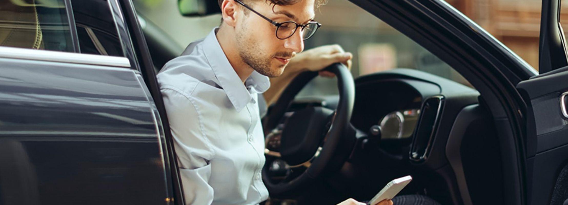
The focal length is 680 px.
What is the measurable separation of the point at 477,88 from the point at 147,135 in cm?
94

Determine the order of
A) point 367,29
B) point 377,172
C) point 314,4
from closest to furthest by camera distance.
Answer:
point 314,4 → point 377,172 → point 367,29

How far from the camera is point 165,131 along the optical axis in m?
1.40

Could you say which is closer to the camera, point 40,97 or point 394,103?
point 40,97

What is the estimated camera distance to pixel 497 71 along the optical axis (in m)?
1.75

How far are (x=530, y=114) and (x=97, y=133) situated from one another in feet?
3.39

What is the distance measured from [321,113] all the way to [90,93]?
1116mm

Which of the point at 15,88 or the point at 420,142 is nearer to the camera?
the point at 15,88

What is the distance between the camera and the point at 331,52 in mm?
2299

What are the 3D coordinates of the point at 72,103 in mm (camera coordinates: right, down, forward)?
(-389, 2, 1259)

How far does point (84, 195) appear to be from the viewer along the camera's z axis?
4.06 feet

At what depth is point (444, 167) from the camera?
1936mm

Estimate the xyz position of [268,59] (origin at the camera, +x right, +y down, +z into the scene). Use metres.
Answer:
(-0.04, -0.10, 1.63)

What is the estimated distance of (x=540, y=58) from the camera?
168 cm

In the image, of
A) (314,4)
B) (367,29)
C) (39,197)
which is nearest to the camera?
(39,197)

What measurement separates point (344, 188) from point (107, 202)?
1.22 meters

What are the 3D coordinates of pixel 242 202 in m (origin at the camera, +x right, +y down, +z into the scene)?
(-0.10, 0.24, 1.65)

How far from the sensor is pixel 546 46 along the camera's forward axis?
1.63m

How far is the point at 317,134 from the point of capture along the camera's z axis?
7.34 feet

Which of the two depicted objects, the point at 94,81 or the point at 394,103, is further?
the point at 394,103

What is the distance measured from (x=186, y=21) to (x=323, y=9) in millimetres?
5401

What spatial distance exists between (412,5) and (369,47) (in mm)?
11016

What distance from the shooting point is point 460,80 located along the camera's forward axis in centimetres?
830
